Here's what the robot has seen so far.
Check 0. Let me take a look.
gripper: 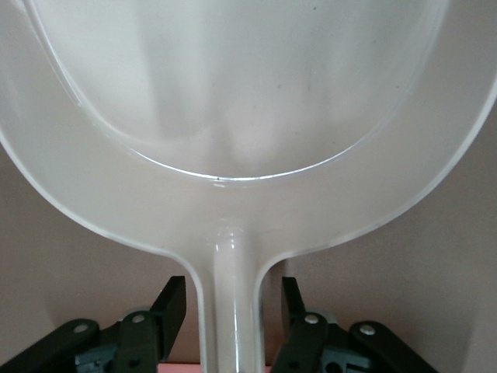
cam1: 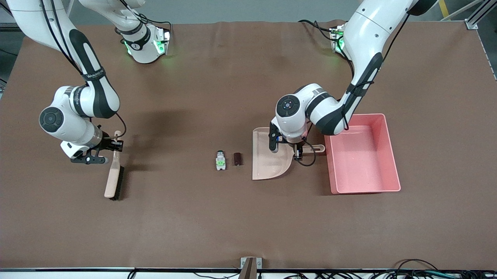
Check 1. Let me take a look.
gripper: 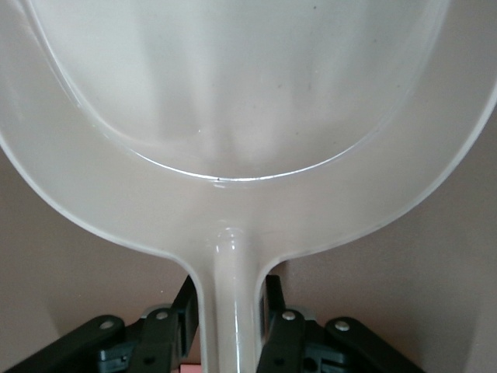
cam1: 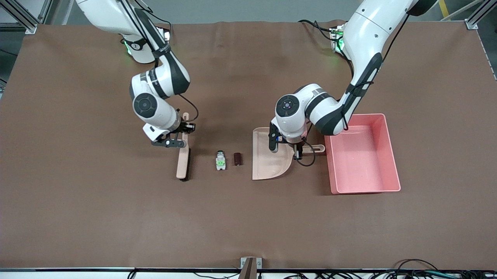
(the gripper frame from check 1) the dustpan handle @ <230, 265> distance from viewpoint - 14.0 centimeters.
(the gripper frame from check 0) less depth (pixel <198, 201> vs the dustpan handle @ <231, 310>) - The dustpan handle @ <231, 310>.
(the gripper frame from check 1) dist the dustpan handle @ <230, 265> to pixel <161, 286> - 11.0 centimeters.
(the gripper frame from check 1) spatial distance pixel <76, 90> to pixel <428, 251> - 23.3 centimeters.
